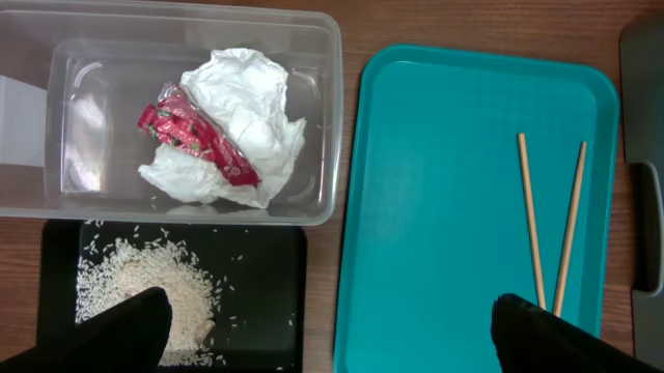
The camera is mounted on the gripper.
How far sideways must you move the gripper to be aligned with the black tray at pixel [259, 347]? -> Left 8.3 centimeters
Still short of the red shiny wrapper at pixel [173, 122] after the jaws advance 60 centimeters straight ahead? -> No
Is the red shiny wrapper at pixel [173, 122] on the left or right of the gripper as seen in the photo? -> Left
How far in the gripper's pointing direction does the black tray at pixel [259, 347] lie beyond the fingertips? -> 19.2 centimeters
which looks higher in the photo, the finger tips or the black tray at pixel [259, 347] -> The finger tips
